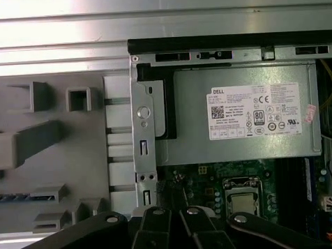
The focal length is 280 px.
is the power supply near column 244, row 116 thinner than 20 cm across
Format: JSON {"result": true}
